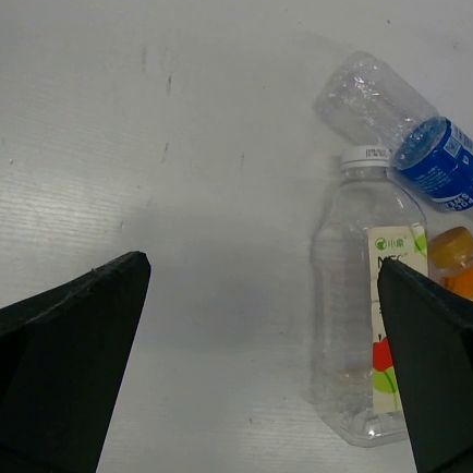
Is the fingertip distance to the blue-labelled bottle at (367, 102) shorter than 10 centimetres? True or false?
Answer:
false
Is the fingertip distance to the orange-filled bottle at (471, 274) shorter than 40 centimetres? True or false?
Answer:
true
